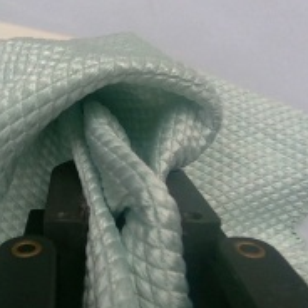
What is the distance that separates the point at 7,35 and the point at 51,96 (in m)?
0.083

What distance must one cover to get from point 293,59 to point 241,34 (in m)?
0.025

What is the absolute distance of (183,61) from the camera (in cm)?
16.4

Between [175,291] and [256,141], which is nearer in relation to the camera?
[175,291]

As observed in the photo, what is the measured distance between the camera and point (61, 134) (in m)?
0.089

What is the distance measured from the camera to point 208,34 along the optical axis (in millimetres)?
175

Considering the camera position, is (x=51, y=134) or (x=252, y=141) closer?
(x=51, y=134)

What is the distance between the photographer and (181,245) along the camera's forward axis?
0.072 metres

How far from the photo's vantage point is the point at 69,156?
90 millimetres

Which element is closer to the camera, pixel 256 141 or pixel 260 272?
pixel 260 272

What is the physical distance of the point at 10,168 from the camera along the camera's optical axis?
0.277ft

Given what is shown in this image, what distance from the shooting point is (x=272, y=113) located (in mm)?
134

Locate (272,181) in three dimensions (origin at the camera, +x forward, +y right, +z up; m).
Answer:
(0.113, 0.033, -0.008)

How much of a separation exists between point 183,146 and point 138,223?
0.028 metres

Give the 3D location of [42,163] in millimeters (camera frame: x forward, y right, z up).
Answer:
(91, -29, -2)

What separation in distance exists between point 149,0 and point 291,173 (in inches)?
4.38

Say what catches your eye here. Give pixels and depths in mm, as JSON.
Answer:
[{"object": "cloth", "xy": [123, 163], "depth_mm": 78}]

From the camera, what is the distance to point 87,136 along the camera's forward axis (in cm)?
8.5
